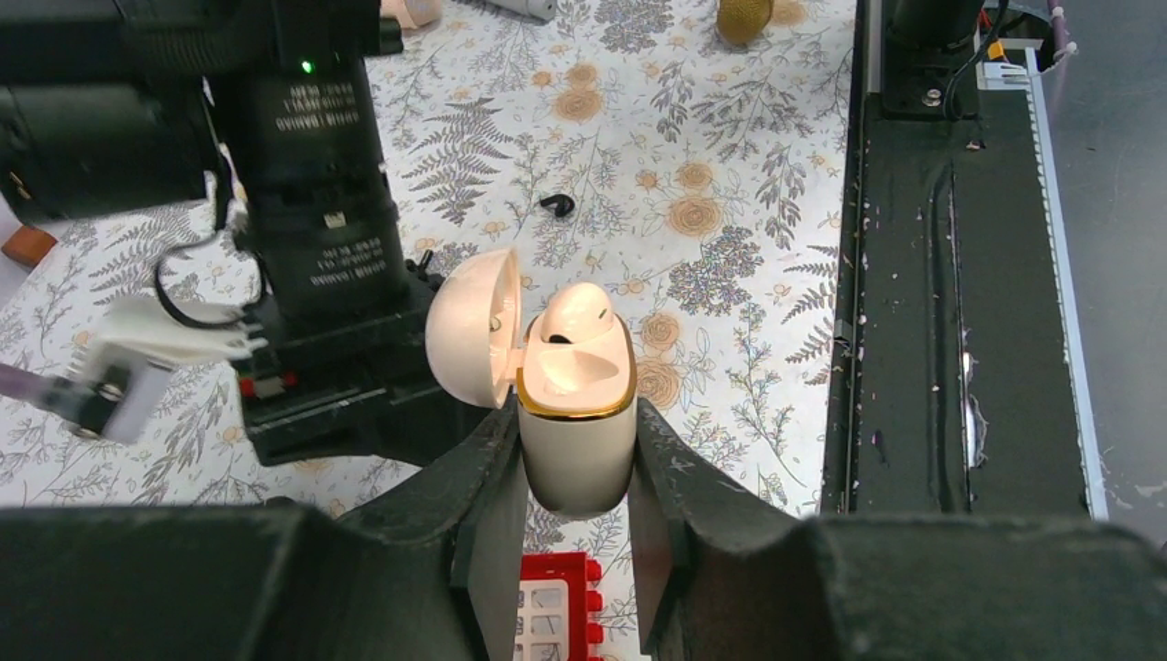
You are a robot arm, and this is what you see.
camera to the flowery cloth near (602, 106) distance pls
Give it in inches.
about 21.2 inches
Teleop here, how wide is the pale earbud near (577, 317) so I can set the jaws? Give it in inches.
about 0.6 inches
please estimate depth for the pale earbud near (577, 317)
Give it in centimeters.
about 12.5 centimeters
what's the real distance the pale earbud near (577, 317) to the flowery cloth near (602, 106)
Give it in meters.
about 0.461 meters
